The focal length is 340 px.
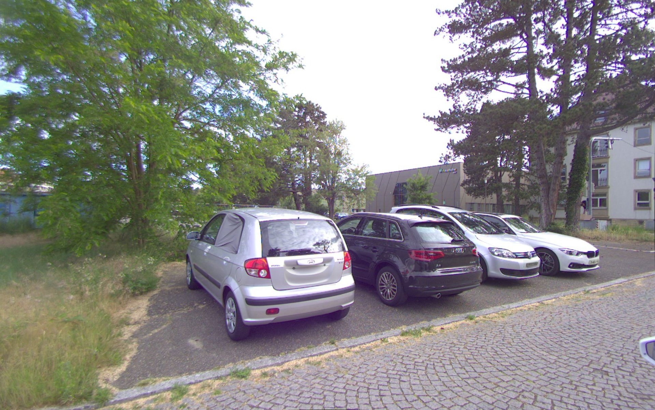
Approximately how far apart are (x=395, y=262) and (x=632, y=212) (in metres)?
47.7

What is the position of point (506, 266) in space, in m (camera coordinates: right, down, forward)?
(3.61, 1.16, 6.87)

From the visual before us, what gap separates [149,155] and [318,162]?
40492 mm

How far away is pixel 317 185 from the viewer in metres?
47.0

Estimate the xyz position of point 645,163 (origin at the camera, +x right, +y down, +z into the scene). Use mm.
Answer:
(35529, -4790, 37752)

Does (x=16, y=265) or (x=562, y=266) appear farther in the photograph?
(x=562, y=266)

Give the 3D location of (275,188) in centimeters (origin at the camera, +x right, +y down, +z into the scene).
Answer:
(-866, -292, 5340)

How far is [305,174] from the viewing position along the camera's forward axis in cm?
4688

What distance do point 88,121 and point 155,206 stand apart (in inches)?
107

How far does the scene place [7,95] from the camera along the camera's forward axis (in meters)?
8.33

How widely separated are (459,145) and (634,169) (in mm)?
35005

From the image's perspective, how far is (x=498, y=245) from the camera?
23.1ft

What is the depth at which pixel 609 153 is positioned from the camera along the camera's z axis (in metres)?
40.7

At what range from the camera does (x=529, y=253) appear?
23.5ft

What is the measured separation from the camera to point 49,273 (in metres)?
5.63

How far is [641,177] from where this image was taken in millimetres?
38152

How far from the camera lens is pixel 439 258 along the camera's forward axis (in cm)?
521

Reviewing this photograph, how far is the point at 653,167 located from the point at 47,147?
170 ft

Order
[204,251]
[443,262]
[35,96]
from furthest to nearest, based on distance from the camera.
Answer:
[35,96] → [443,262] → [204,251]

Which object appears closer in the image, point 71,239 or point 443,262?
point 443,262

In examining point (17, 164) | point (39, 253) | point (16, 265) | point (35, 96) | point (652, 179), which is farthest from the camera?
point (652, 179)

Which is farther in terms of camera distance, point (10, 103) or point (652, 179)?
point (652, 179)

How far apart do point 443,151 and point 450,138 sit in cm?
830
